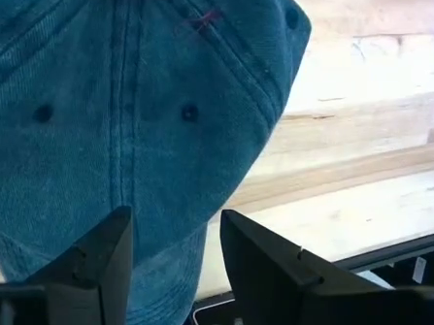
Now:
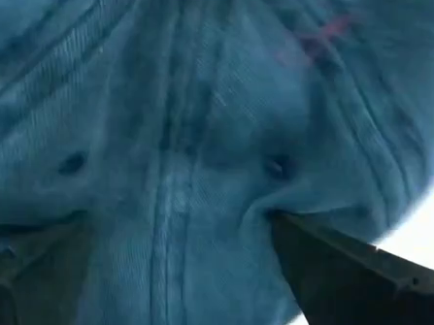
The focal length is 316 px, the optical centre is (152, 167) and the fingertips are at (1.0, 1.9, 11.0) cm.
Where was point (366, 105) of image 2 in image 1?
[239, 59]
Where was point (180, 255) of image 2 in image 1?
[130, 184]
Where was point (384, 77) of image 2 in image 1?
[243, 40]
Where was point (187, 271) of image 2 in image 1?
[136, 194]
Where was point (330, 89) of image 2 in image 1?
[216, 52]
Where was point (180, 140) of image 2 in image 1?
[121, 98]
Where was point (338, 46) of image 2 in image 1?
[215, 25]
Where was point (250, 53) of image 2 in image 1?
[158, 31]
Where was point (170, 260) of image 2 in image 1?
[124, 188]
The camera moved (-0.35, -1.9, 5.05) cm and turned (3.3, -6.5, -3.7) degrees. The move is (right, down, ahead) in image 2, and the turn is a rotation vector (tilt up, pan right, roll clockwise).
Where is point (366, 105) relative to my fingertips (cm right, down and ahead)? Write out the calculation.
In image 1: (239, 59)
Lens distortion: small
With the camera's turn undone = (239, 59) rotated by (-3.3, 6.5, 3.7) degrees = (284, 82)
Parallax in x = 284 - 366 = -82 px
Pixels from centre = 284 - 152 = 132 px
Depth = (focal length * move right - pixels from centre * move ahead) / parallax = (316 * (-0.35) - 132 * 5.05) / (-82) = (-110.6 - 666.6) / (-82) = -777.2 / (-82) = 9.5 cm
Right of the camera = (x - centre x) * depth / focal length = (366 - 152) * 9.5 / 316 = 6.4 cm
Down from the camera = (y - centre y) * depth / focal length = (105 - 167) * 9.5 / 316 = -1.9 cm
Offset = (right, down, depth) - fingertips = (6.4, -1.9, 9.5) - (1.0, 1.9, 11.0) = (5.4, -3.8, -1.5) cm
Between the fingers? no
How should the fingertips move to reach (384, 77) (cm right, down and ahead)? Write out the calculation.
In image 1: (243, 40)
Lens distortion: small
With the camera's turn undone = (243, 40) rotated by (-3.3, 6.5, 3.7) degrees = (289, 63)
Parallax in x = 289 - 384 = -95 px
Pixels from centre = 289 - 152 = 137 px
Depth = (focal length * move right - pixels from centre * move ahead) / parallax = (316 * (-0.35) - 137 * 5.05) / (-95) = (-110.6 - 691.85) / (-95) = -802.45 / (-95) = 8.4 cm
Right of the camera = (x - centre x) * depth / focal length = (384 - 152) * 8.4 / 316 = 6.2 cm
Down from the camera = (y - centre y) * depth / focal length = (77 - 167) * 8.4 / 316 = -2.4 cm
Offset = (right, down, depth) - fingertips = (6.2, -2.4, 8.4) - (1.0, 1.9, 11.0) = (5.2, -4.3, -2.6) cm
Between the fingers? no
